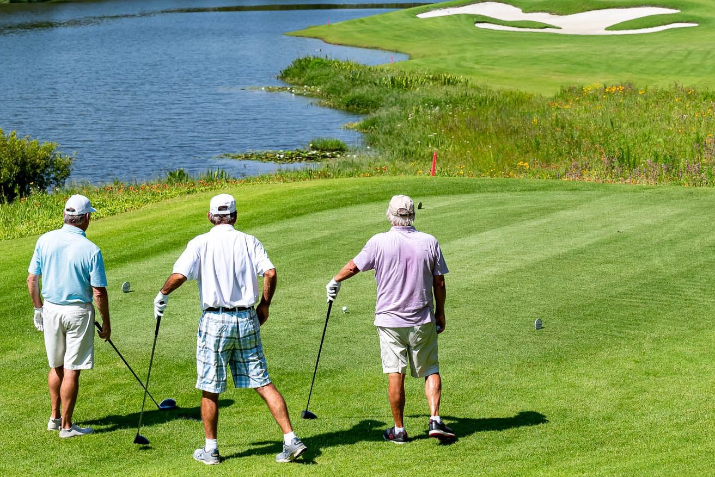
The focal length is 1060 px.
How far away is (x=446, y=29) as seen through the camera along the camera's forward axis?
7226 cm

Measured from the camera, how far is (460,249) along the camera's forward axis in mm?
15492

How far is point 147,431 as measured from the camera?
9.90 m

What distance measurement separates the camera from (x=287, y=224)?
1806 centimetres

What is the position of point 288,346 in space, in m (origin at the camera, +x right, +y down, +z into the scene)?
(-0.75, 1.19, 11.78)

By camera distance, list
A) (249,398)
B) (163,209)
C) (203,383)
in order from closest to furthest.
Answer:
1. (203,383)
2. (249,398)
3. (163,209)

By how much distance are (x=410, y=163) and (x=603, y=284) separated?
55.7 ft

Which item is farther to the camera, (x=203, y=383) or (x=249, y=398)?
(x=249, y=398)

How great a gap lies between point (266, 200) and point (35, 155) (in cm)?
955

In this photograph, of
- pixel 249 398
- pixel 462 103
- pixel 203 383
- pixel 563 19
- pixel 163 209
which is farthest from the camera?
pixel 563 19

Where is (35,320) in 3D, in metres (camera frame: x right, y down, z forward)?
(-2.97, 0.76, 9.96)

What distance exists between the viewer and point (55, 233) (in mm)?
9941

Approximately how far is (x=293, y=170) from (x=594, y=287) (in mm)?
18960

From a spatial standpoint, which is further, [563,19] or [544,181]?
[563,19]

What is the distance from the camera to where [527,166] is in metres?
28.4

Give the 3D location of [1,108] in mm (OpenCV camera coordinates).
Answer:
(-16092, -5905, 48609)

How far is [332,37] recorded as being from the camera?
7636cm

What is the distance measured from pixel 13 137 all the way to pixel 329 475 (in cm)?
2144

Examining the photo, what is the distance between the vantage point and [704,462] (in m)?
8.64

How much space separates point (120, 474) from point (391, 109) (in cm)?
3553

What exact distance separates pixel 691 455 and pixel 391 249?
3.06 m

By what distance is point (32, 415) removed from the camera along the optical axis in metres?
10.3

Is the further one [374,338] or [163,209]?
[163,209]
